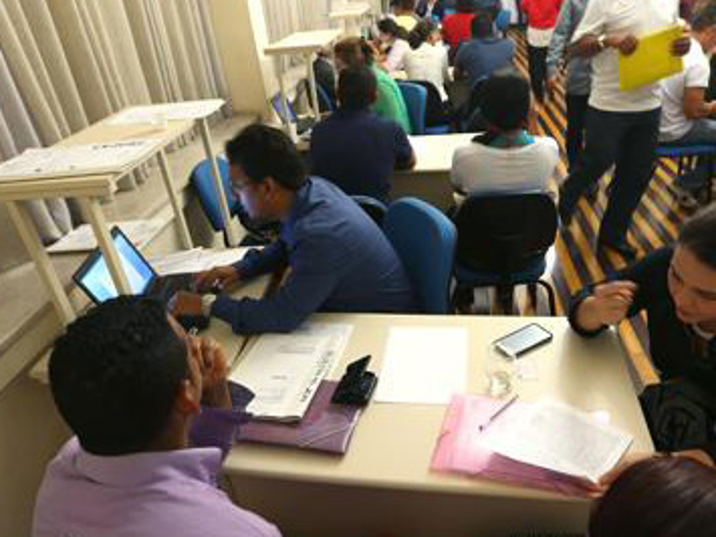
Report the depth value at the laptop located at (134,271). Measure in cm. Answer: 171.1cm
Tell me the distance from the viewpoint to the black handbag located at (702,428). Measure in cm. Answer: 131.3cm
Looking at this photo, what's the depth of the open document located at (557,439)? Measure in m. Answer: 1.236m
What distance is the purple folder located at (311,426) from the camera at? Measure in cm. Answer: 130.2cm
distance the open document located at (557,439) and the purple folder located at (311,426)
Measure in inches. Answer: 18.3in
